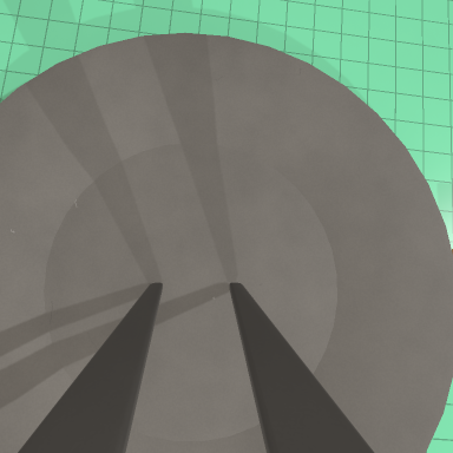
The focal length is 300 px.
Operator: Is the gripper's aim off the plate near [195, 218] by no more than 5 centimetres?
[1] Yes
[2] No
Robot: [1]
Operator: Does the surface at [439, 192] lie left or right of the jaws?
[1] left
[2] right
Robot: [2]
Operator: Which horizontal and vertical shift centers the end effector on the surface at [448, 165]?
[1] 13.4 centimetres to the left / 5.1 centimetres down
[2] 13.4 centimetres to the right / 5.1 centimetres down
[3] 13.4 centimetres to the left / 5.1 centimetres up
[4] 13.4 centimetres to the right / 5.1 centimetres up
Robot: [4]
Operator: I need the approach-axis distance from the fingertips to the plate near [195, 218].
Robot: 1.4 centimetres
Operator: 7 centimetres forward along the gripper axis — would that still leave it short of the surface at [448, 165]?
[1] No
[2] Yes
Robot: [1]
